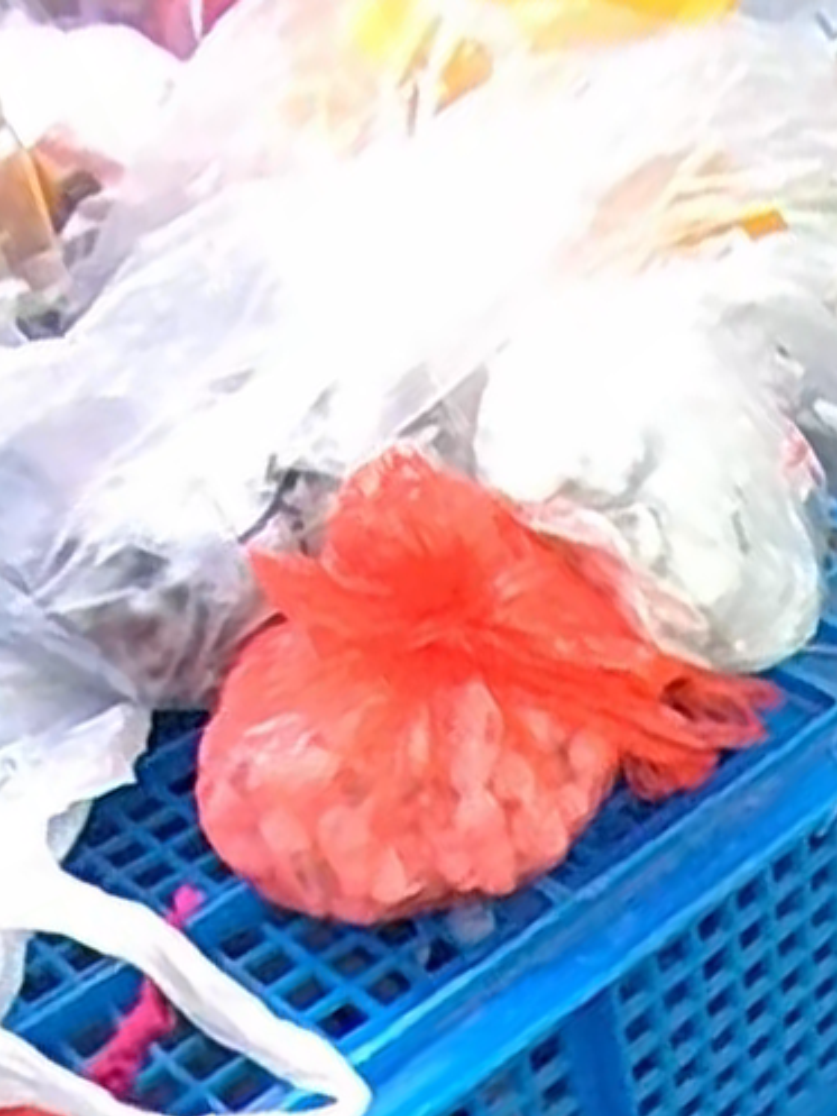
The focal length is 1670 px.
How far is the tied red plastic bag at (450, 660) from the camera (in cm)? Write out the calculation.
Edge pixels: (341, 486), (711, 773)
True size: about 14.3 cm
Apparent size = sqrt((711 - 341)^2 + (773 - 486)^2) = 468 px
Depth = focal length * true size / apparent size = 1670 * 14.3 / 468 = 51.0 cm
